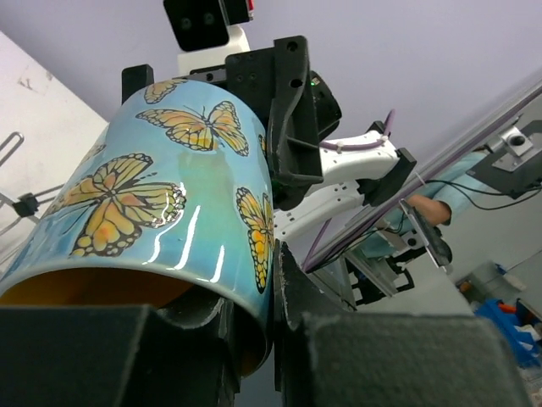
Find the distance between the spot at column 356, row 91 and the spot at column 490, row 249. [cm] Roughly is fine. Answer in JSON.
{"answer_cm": 258}
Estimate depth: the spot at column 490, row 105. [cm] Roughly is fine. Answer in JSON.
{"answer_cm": 75}
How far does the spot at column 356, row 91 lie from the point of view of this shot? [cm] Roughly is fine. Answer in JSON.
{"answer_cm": 75}
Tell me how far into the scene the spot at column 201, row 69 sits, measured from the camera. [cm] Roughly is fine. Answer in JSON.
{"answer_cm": 25}
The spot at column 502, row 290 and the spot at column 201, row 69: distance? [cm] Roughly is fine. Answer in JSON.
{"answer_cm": 319}
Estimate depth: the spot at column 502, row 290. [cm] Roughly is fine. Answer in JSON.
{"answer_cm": 267}
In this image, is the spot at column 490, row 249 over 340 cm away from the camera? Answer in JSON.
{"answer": false}
